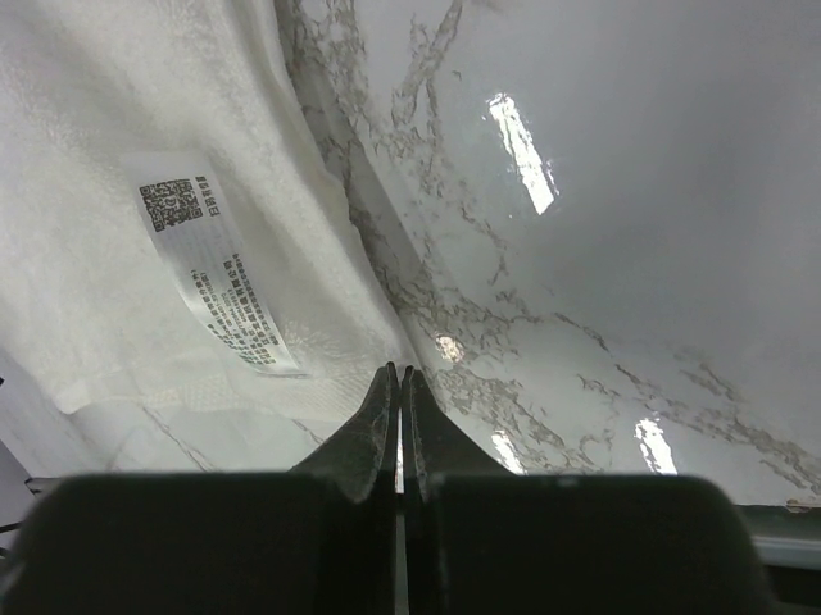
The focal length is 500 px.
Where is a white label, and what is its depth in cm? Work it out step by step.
Location: (184, 208)
Edge pixels: (159, 152), (253, 367)
Size in pixels = sqrt((253 - 159)^2 + (367 - 152)^2) = 235 px
True size ≈ 7.3 cm
Distance = focal length * true size / size in pixels = 500 * 7.3 / 235 = 15.5 cm
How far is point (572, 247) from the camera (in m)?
0.129
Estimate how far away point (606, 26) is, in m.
0.102
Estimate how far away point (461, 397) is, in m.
0.176
